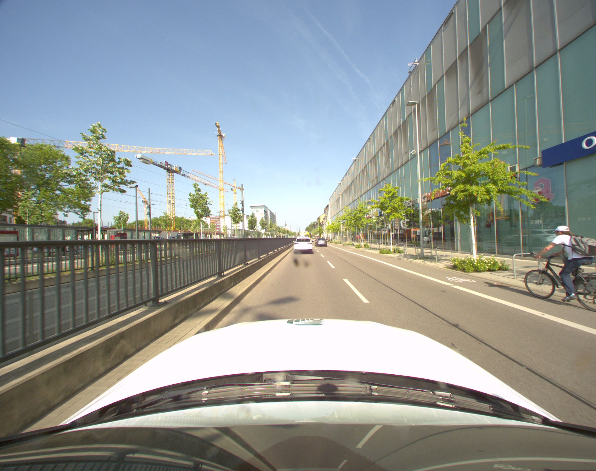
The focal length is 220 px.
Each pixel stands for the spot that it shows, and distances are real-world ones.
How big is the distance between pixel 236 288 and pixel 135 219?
12063mm

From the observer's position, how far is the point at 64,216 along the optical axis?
113 feet

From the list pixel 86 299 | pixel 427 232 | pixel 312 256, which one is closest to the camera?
pixel 86 299

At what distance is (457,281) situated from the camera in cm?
755

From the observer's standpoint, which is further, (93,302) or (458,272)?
(458,272)

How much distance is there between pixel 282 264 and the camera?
509 inches

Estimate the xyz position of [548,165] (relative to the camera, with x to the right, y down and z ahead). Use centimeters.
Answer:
(1105, -301, 998)

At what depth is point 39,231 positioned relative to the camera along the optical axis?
19894 mm

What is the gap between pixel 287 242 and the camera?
28.4m

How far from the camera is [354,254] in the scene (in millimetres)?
19877

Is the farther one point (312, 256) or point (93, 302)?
point (312, 256)

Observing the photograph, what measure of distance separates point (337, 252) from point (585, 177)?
51.9ft

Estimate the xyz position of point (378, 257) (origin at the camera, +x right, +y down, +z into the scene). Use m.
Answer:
(5.47, 1.67, 16.03)

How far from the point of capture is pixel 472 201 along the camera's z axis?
10.00 meters

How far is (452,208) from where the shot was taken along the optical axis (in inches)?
446

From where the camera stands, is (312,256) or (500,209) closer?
(500,209)

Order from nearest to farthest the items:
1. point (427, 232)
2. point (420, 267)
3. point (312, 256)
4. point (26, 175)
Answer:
point (420, 267) < point (312, 256) < point (427, 232) < point (26, 175)

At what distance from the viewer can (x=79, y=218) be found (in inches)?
1521

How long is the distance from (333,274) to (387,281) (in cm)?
212

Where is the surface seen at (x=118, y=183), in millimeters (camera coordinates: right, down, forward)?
(-8508, -2315, 10353)

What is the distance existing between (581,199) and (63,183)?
60.0 meters

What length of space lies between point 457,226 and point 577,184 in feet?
24.0

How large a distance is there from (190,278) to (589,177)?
14411 millimetres
